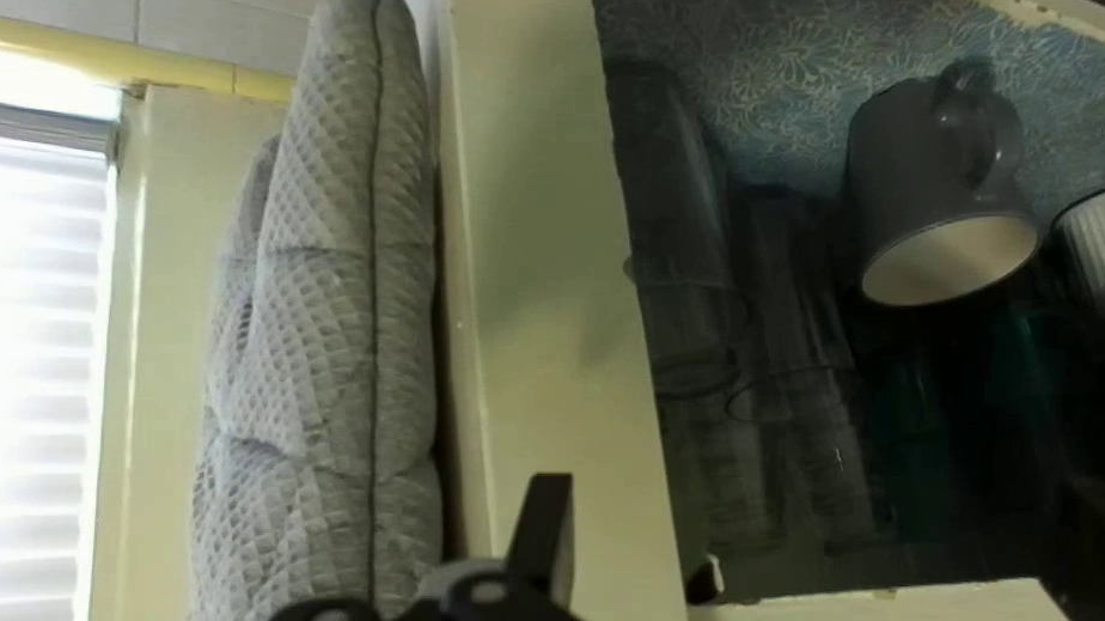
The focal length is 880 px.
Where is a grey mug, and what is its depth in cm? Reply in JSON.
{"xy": [932, 183], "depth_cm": 46.7}
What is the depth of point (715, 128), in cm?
47.6
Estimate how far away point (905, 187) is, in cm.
47.2
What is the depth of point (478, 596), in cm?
11.4
